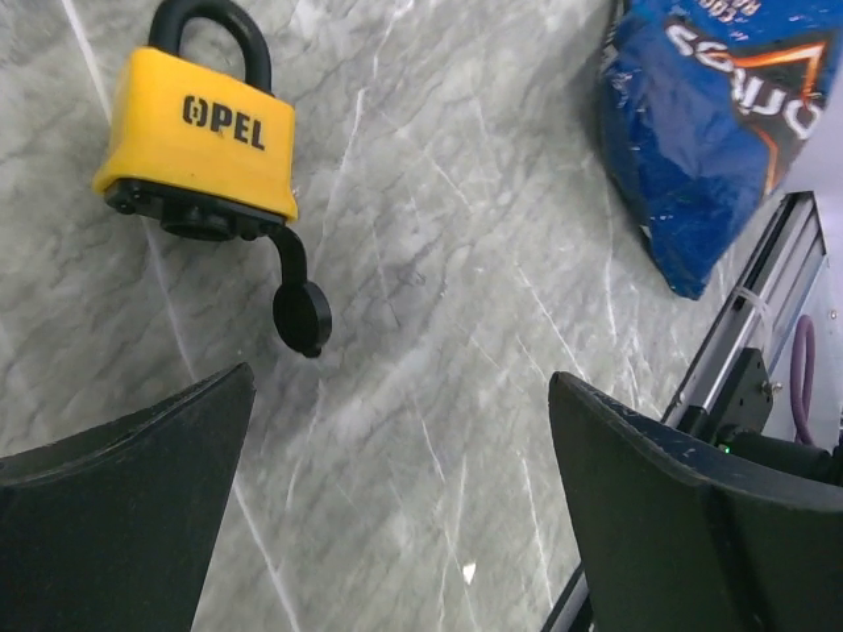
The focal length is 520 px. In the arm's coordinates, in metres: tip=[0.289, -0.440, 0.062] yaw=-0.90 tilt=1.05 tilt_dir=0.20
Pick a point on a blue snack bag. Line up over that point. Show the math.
Blue snack bag: at (711, 132)
Going straight down, the gripper lands at: (325, 368)
Offset right in the image ~ 0.196 m
Offset up in the image ~ 0.119 m
Image right, in the arm's axes = (cos(yaw), sin(yaw)) = (cos(-0.90), sin(-0.90)) = (0.622, -0.783)
Image up, in the arm's axes = (-sin(yaw), cos(yaw)) = (0.783, 0.622)
Move = offset right * image right + offset up * image up = 0.196 * (0.622, -0.783) + 0.119 * (0.783, 0.622) = (0.215, -0.079) m
New position = tip + move = (0.289, -0.440) + (0.215, -0.079) = (0.504, -0.519) m
Length of the move = sqrt(0.215**2 + (-0.079)**2) = 0.229 m
Lined up to begin with (within 0.02 m)? 0.229 >= 0.02, so no
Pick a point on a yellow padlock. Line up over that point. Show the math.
Yellow padlock: at (198, 132)
Going straight down, the gripper lands at: (325, 368)
Offset right in the image ~ -0.052 m
Offset up in the image ~ 0.064 m
Image right, in the arm's axes = (cos(yaw), sin(yaw)) = (cos(-0.90), sin(-0.90)) = (0.622, -0.783)
Image up, in the arm's axes = (-sin(yaw), cos(yaw)) = (0.783, 0.622)
Move = offset right * image right + offset up * image up = -0.052 * (0.622, -0.783) + 0.064 * (0.783, 0.622) = (0.018, 0.081) m
New position = tip + move = (0.289, -0.440) + (0.018, 0.081) = (0.307, -0.359) m
Length of the move = sqrt(0.018**2 + 0.081**2) = 0.083 m
Lined up to begin with (within 0.02 m)? 0.083 >= 0.02, so no
